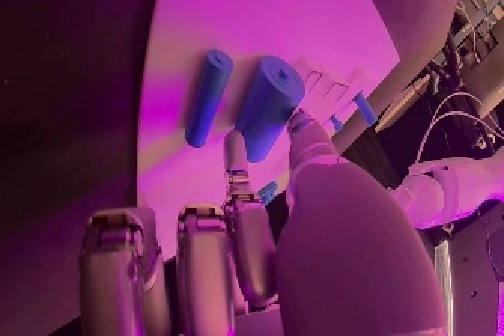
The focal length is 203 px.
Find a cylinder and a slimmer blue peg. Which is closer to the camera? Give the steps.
Cylinder: pixel (268, 106), depth ≈ 12.2 cm
Slimmer blue peg: pixel (207, 97), depth ≈ 9.5 cm
Depths: 9.5 < 12.2
Answer: slimmer blue peg
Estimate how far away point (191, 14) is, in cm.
6.9
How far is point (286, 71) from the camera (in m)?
0.120
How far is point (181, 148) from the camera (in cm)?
13.5
